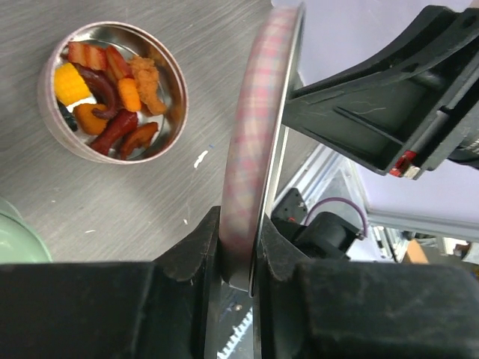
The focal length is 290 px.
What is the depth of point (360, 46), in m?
0.516
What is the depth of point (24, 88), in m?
0.282
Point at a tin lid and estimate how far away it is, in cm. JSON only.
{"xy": [255, 151], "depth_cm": 9.0}
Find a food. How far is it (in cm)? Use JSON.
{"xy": [140, 137], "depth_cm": 33.4}
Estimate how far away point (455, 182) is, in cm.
59.2
